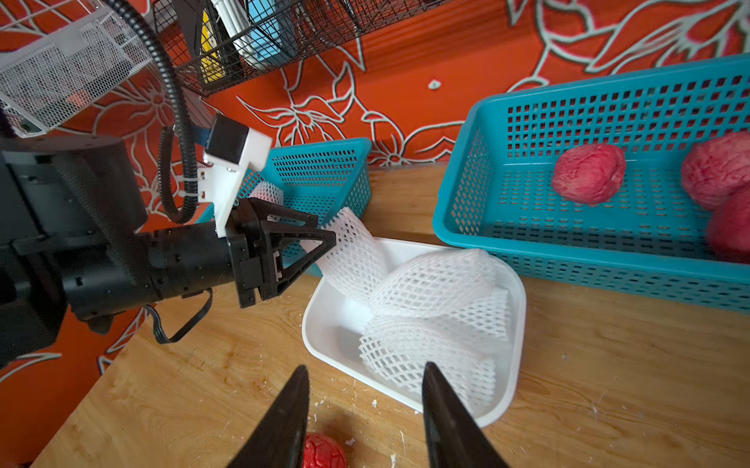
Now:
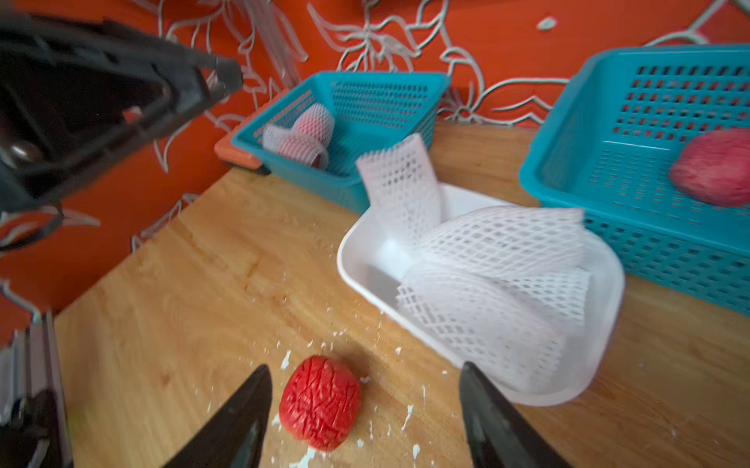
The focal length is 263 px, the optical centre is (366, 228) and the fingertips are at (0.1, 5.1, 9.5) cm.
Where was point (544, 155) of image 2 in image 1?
[448, 202]
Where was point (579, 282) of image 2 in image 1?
[500, 302]
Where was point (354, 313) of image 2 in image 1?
[330, 378]
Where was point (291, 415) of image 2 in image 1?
out of view
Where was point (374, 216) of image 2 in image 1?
[328, 282]
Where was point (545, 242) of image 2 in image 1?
[462, 280]
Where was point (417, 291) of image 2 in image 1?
[377, 346]
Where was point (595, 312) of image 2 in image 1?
[514, 326]
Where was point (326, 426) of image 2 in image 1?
out of view
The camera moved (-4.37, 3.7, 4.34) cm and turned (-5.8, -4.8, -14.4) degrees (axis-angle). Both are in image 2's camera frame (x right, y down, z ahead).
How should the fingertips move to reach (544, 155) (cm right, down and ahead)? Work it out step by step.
Match in image 1: (448, 202)
Lens distortion: small
Corrected for the turn = (448, 202) rotated by (5.8, 4.8, 14.4) degrees = (481, 199)
Disparity in x = 481 - 544 = -63 px
Pixels from centre = 481 - 366 = 115 px
Depth = (focal length × move right - pixels from centre × move ahead) / disparity = (263 × (-4.37) - 115 × 4.34) / (-63) = (-1149.31 - 499.1) / (-63) = -1648.41 / (-63) = 26.2 cm
Right of the camera ≈ 17.7 cm
Down from the camera ≈ -6.8 cm
From the fingertips = (right, down, depth) - fingertips = (17.7, -6.8, 26.2) - (0.1, 5.1, 9.5) = (17.6, -11.9, 16.7) cm
Would the fingertips close on that exact spot? no
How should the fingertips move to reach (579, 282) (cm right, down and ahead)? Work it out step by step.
Match in image 1: (500, 302)
Lens distortion: small
Corrected for the turn = (500, 302) rotated by (5.8, 4.8, 14.4) degrees = (504, 311)
Disparity in x = 504 - 579 = -75 px
Pixels from centre = 504 - 366 = 138 px
Depth = (focal length × move right - pixels from centre × move ahead) / disparity = (263 × (-4.37) - 138 × 4.34) / (-75) = (-1149.31 - 598.92) / (-75) = -1748.23 / (-75) = 23.3 cm
Right of the camera ≈ 18.9 cm
Down from the camera ≈ 4.5 cm
From the fingertips = (right, down, depth) - fingertips = (18.9, 4.5, 23.3) - (0.1, 5.1, 9.5) = (18.8, -0.6, 13.8) cm
Would the fingertips close on that exact spot? no
